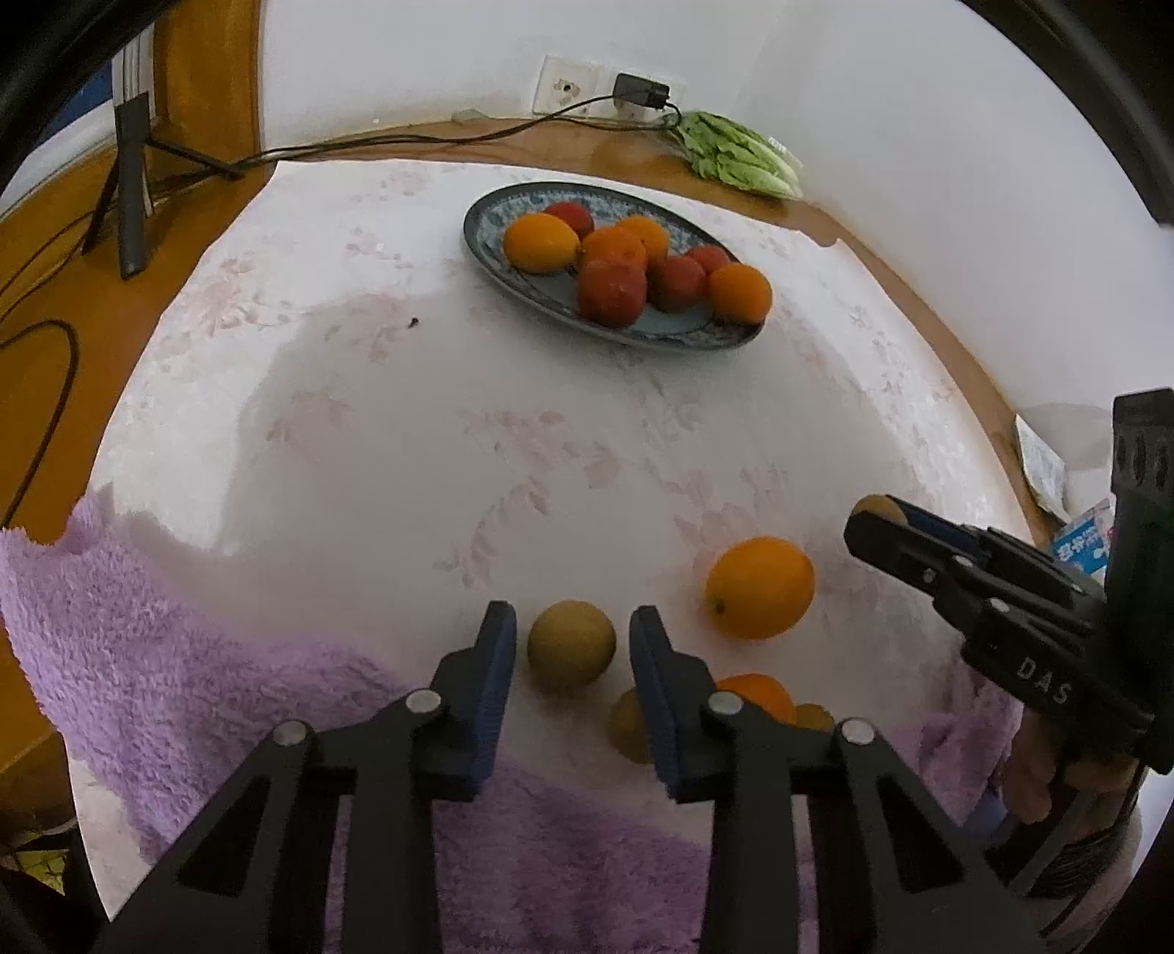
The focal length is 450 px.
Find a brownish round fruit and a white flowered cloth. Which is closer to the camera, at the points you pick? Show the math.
Brownish round fruit: at (571, 644), depth ≈ 11.2 cm
White flowered cloth: at (441, 456), depth ≈ 15.1 cm
Comparison: 11.2 < 15.1
Closer: brownish round fruit
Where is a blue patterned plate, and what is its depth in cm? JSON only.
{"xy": [485, 221], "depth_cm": 21.3}
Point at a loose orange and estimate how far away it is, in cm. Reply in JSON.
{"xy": [760, 585], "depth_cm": 12.5}
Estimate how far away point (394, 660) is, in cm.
11.6
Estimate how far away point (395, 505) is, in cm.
13.8
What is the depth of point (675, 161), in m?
0.425
